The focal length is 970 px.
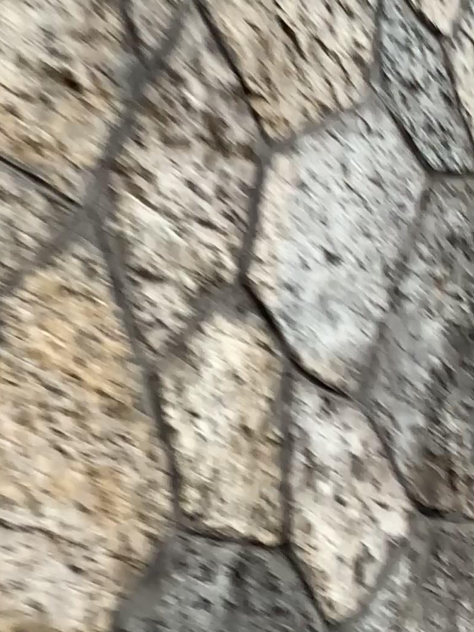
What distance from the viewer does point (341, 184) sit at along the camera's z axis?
152 centimetres

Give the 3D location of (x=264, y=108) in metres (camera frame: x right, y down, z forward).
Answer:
(0.04, -0.30, 1.40)

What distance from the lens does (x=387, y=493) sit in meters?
1.57

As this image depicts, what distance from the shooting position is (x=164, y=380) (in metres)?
1.27

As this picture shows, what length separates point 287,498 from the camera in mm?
1416

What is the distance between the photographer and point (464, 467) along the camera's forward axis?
1.73m

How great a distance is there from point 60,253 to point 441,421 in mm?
814

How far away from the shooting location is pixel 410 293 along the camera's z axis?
64.7 inches

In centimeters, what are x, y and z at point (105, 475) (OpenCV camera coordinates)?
(-16, 20, 120)

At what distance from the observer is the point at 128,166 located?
1.23 meters

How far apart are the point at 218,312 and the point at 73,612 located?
0.43 m

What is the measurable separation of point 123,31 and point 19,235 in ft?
1.04

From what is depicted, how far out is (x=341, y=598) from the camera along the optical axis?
149 cm

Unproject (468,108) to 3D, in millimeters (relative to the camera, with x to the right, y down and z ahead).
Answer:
(418, -376, 1773)

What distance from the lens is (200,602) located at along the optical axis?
131 centimetres
